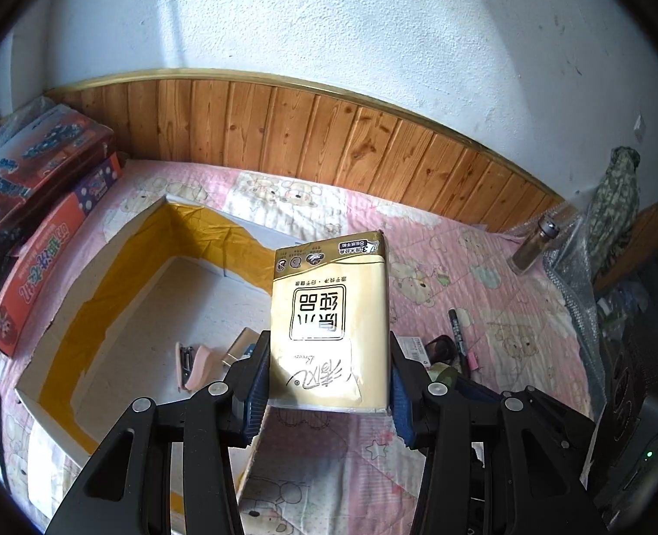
**what depth is pixel [381, 119] at
(in millimeters)**
From the viewpoint of this photo, pixel [381, 119] is 505 millimeters away.

**depth from camera for pixel [309, 297]
(in millimeters)**
From the lens, pixel [309, 297] is about 107 millimeters away.

**dist pixel [229, 283] to pixel [309, 297] in millimeters?**
The direct distance between pixel [229, 283] and pixel [309, 297] works out to 301 millimeters.

**I wonder if pixel [376, 458] is further away from the camera than pixel [229, 283]. Write 1 for yes and 0 for no.**
0

**What depth does the camera see pixel [244, 413] at in millimeters?**
As far as I can tell, pixel [244, 413] is 69 millimeters from the camera.

